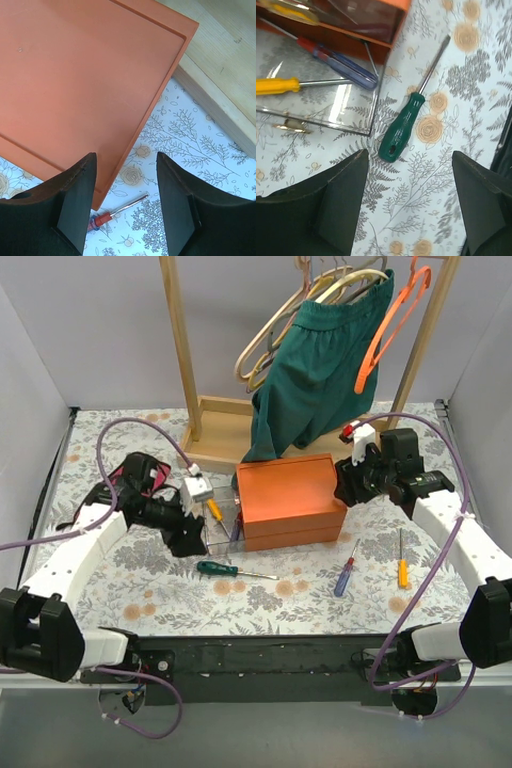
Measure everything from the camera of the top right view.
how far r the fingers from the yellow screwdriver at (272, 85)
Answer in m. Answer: 0.188 metres
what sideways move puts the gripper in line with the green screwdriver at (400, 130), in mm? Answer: left 14 millimetres
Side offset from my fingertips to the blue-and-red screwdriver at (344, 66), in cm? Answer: left 7.8 centimetres
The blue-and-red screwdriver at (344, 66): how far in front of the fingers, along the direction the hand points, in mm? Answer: 129 millimetres
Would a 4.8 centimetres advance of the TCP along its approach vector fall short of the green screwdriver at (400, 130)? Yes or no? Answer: yes
